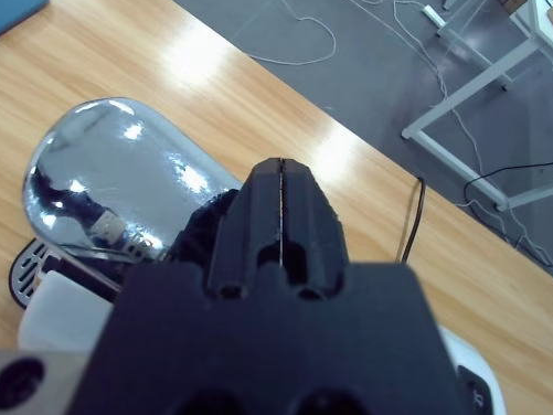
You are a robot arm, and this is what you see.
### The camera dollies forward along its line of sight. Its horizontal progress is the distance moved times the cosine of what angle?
57°

